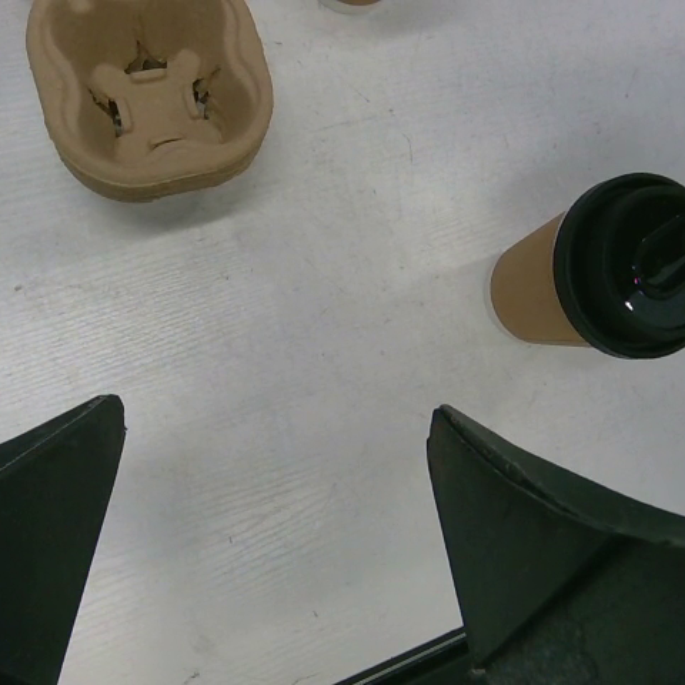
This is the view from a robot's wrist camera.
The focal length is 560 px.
From the fingertips, the distance to the black lid at x=627, y=317 comes to 18.6 cm.
